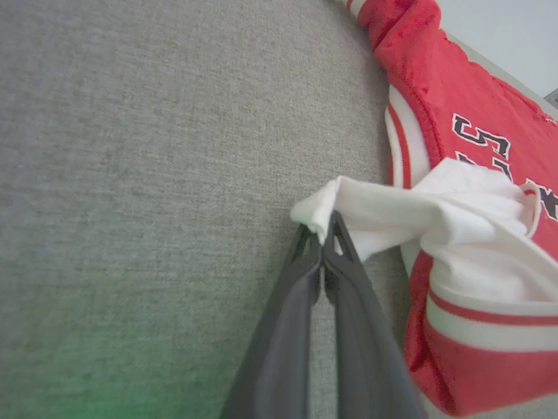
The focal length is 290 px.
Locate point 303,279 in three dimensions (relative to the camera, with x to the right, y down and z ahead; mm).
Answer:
(6, 18, 74)

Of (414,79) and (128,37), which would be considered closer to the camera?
(128,37)

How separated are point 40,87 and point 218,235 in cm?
7.1

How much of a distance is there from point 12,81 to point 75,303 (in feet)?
0.228

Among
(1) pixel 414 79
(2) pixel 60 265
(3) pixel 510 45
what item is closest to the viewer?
(2) pixel 60 265

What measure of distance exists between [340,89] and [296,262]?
108 mm

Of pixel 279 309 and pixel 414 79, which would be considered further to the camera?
pixel 414 79

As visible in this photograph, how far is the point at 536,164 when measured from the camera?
0.215 metres

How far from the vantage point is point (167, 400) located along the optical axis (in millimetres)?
78

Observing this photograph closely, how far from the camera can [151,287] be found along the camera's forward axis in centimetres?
8.5

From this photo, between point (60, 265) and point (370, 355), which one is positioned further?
point (60, 265)

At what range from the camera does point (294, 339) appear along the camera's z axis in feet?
0.204

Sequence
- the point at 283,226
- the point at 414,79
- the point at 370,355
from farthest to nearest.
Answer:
the point at 414,79 → the point at 283,226 → the point at 370,355

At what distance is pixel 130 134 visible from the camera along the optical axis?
9.7 cm

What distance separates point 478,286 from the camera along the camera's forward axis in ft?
0.286

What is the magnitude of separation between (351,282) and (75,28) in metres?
0.126

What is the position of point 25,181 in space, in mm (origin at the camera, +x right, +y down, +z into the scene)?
(-69, -8, 82)

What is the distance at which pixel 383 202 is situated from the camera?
0.318 feet

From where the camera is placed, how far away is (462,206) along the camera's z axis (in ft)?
0.297

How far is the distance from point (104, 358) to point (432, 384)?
101 millimetres

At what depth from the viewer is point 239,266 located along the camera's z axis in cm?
9.6

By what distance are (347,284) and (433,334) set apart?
0.052 meters

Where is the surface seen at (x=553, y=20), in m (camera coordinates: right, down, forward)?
(1.044, -0.724, 0.897)
